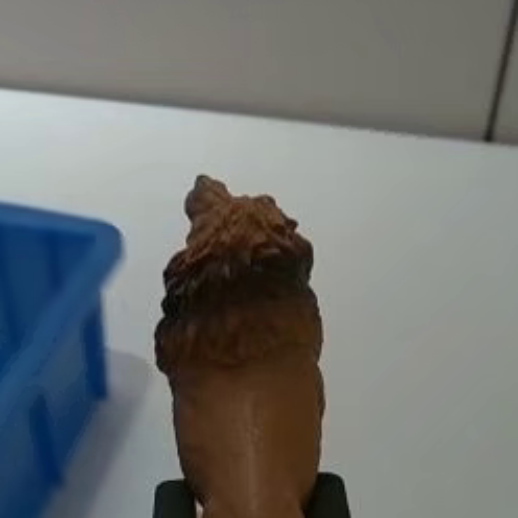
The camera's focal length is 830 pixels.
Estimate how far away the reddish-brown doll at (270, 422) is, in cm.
16.3
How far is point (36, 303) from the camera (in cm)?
33.7
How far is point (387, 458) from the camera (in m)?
0.325
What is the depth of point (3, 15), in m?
0.559
